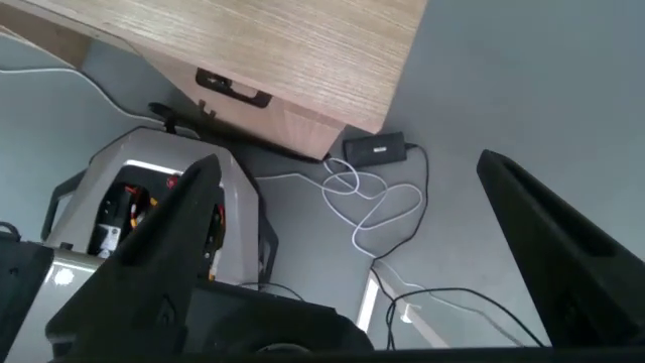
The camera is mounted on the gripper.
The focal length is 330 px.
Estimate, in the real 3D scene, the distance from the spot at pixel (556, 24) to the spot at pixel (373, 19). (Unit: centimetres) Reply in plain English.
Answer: As the crow flies, the spot at pixel (556, 24) to the spot at pixel (373, 19) is 122.7 centimetres.
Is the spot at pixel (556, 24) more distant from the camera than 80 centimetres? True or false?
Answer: true
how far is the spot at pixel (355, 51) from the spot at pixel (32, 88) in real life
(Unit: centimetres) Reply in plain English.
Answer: The distance of the spot at pixel (32, 88) from the spot at pixel (355, 51) is about 115.9 centimetres.
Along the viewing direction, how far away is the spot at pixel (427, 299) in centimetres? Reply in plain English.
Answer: The spot at pixel (427, 299) has a depth from the camera of 112.3 centimetres.
